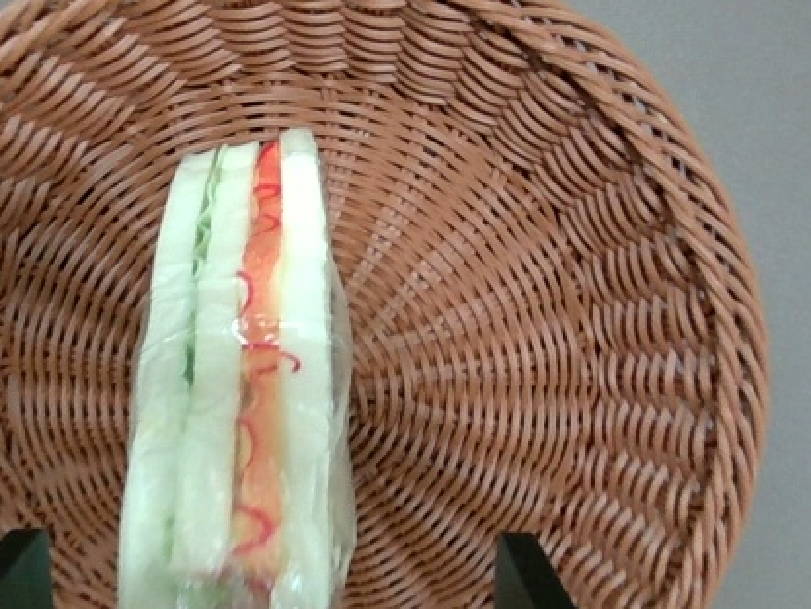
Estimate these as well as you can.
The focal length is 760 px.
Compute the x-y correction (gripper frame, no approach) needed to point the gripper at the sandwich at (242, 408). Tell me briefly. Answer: Roughly 0.9 centimeters left and 2.5 centimeters up.
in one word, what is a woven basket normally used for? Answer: storage
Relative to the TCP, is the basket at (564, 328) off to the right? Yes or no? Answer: yes
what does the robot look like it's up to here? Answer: picking or placing a wrapped sandwich
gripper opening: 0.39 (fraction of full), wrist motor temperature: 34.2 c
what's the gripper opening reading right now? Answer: 0.39 of full
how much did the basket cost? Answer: i can't tell the price from a photo.
